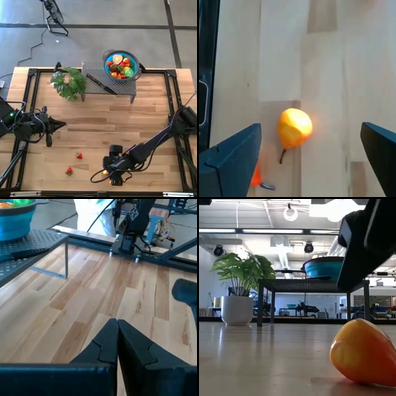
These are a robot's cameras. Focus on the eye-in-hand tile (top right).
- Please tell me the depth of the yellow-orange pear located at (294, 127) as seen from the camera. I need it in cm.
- Somewhere near 14.2cm.
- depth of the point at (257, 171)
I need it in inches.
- Approximately 6.3in.
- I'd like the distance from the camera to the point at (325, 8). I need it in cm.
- Approximately 18.3cm.
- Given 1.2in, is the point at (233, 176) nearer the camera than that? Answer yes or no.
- No
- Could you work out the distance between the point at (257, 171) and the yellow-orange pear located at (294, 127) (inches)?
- Roughly 2.3in.
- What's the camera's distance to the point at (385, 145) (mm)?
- I'd say 81mm.
